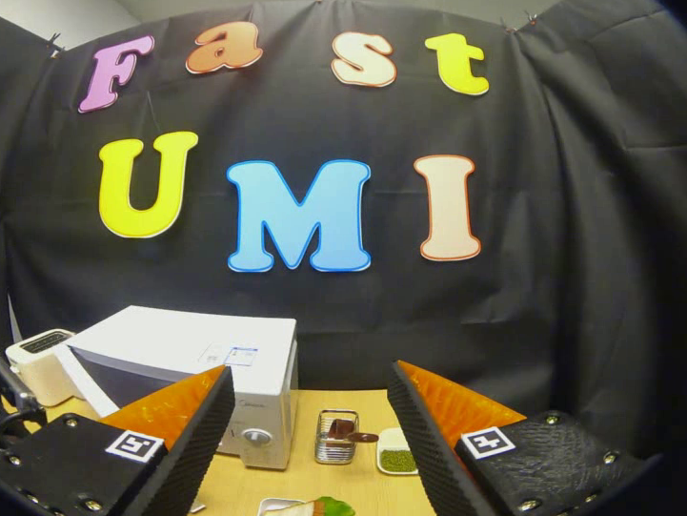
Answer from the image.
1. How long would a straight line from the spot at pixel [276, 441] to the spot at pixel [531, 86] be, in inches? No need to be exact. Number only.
48
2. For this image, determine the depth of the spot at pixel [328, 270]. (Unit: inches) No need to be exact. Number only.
28
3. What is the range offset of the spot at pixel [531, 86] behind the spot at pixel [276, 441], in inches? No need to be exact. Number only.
13
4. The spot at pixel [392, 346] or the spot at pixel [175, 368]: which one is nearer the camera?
spot at pixel [175, 368]
